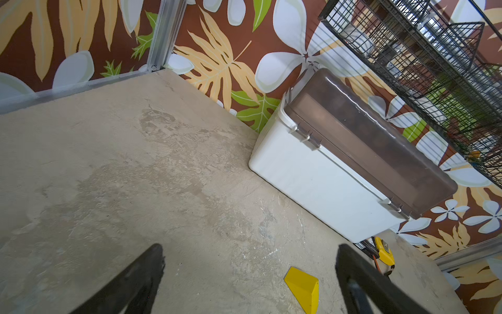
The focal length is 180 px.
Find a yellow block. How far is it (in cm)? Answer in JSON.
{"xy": [302, 284], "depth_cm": 24.4}
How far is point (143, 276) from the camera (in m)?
0.077
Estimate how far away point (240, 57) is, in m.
0.466
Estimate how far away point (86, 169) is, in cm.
20.2
